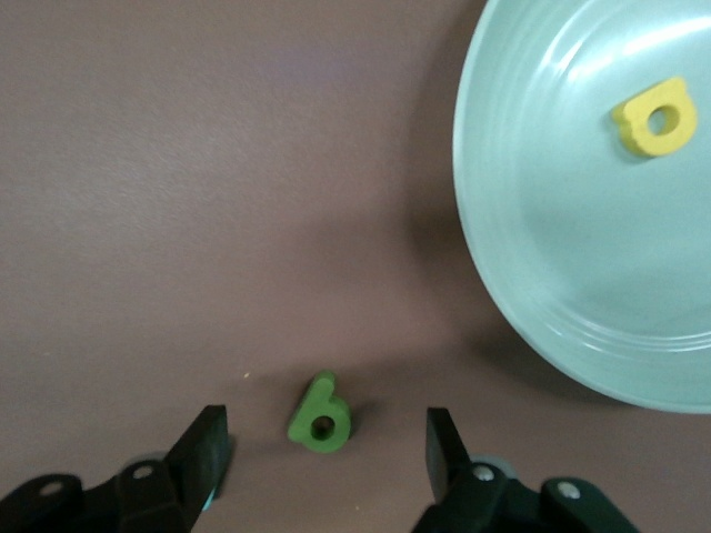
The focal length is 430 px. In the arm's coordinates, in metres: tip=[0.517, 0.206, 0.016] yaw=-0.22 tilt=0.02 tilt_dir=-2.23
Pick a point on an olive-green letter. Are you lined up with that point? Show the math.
Olive-green letter: pixel (321, 413)
Where the gripper would land: (332, 406)
Gap right in the picture: about -0.005 m
Gap up in the picture: about -0.003 m
Picture right, in the arm's axes = (cos(yaw), sin(yaw)) = (cos(-0.22), sin(-0.22)) = (0.976, -0.218)
Picture up, in the arm's axes = (-sin(yaw), cos(yaw)) = (0.218, 0.976)
Move = gap right * picture right + gap up * picture up = -0.005 * (0.976, -0.218) + (-0.003) * (0.218, 0.976) = (-0.006, -0.002) m
Target = tip + move = (0.517, 0.206) + (-0.006, -0.002) = (0.511, 0.204) m
Distance to move = sqrt((-0.006)^2 + (-0.002)^2) = 0.006 m
Lined up (within 0.02 m)? 0.006 < 0.02, so yes
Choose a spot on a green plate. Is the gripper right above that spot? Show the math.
Green plate: pixel (554, 222)
Where the gripper would land: (332, 406)
Gap right in the picture: about 0.089 m
Gap up in the picture: about 0.076 m
Picture right, in the arm's axes = (cos(yaw), sin(yaw)) = (cos(-0.22), sin(-0.22)) = (0.976, -0.218)
Picture up, in the arm's axes = (-sin(yaw), cos(yaw)) = (0.218, 0.976)
Move = gap right * picture right + gap up * picture up = 0.089 * (0.976, -0.218) + 0.076 * (0.218, 0.976) = (0.103, 0.055) m
Target = tip + move = (0.517, 0.206) + (0.103, 0.055) = (0.620, 0.261) m
Distance to move = sqrt(0.103^2 + 0.055^2) = 0.117 m
Lined up (within 0.02 m)? 0.117 >= 0.02, so no
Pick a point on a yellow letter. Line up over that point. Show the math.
Yellow letter: pixel (653, 114)
Where the gripper would land: (332, 406)
Gap right in the picture: about 0.123 m
Gap up in the picture: about 0.117 m
Picture right, in the arm's axes = (cos(yaw), sin(yaw)) = (cos(-0.22), sin(-0.22)) = (0.976, -0.218)
Picture up, in the arm's axes = (-sin(yaw), cos(yaw)) = (0.218, 0.976)
Move = gap right * picture right + gap up * picture up = 0.123 * (0.976, -0.218) + 0.117 * (0.218, 0.976) = (0.146, 0.087) m
Target = tip + move = (0.517, 0.206) + (0.146, 0.087) = (0.663, 0.293) m
Distance to move = sqrt(0.146^2 + 0.087^2) = 0.170 m
Lined up already (within 0.02 m)? 0.170 >= 0.02, so no
